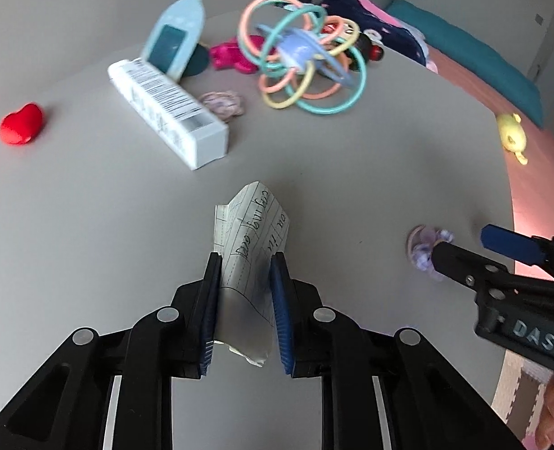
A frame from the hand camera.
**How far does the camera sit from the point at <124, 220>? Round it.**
15 centimetres.

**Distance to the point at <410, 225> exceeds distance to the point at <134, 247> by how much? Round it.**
4 centimetres.

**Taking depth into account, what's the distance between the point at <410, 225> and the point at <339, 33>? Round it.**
16 centimetres.

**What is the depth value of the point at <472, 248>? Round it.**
19 centimetres.

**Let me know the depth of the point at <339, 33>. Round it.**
18 centimetres.

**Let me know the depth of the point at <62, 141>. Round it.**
17 centimetres.

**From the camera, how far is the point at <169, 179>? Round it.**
17 centimetres.

